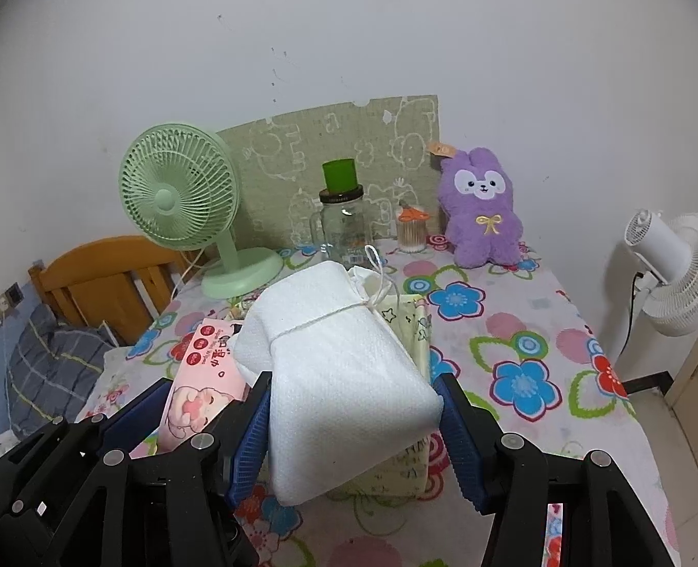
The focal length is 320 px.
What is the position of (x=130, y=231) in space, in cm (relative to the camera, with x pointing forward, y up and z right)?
(69.5, 14.8, -58.7)

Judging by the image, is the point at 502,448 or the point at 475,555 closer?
the point at 502,448

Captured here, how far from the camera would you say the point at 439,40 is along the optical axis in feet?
1.414

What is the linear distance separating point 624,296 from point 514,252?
20.64 inches

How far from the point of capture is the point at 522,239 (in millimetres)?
610

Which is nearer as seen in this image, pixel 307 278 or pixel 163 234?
pixel 307 278

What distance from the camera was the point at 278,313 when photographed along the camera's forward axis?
118 mm

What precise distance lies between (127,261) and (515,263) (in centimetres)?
92.3

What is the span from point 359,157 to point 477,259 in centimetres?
29.1

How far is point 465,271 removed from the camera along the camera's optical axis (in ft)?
1.612

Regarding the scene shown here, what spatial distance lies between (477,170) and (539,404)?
0.396 metres

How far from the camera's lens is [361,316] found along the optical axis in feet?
0.388

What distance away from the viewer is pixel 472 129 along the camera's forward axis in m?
0.514

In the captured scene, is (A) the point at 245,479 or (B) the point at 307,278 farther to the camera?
(B) the point at 307,278

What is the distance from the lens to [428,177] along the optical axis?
1.893ft

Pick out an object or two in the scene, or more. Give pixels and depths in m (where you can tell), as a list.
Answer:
- small table (539, 337): 0.335 m
- mint-green desk fan (180, 203): 0.410 m
- purple plush rabbit (483, 208): 0.471 m
- glass mug jar (342, 226)
- green cup (340, 176): 0.469 m
- white standing fan (683, 270)

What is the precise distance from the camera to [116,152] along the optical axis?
0.587 meters

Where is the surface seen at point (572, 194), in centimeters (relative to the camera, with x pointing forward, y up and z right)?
(53.8, 19.9, 47.9)
